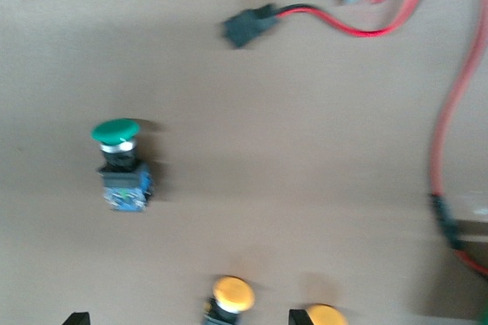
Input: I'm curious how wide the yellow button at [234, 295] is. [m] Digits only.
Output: 0.041
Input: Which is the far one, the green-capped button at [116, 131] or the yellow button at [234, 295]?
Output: yellow button
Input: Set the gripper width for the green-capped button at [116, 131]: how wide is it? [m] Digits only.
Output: 0.037
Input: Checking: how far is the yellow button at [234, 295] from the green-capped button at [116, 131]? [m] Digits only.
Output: 0.195
